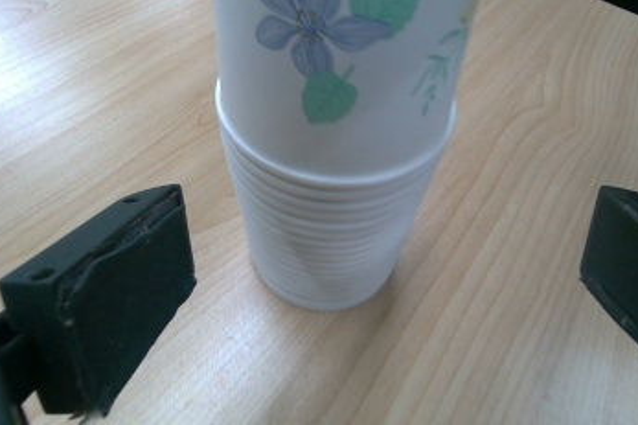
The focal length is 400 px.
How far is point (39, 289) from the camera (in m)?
0.06
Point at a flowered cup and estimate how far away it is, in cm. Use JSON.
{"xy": [341, 52], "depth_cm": 7.7}
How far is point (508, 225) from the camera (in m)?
0.22
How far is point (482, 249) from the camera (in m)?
0.21
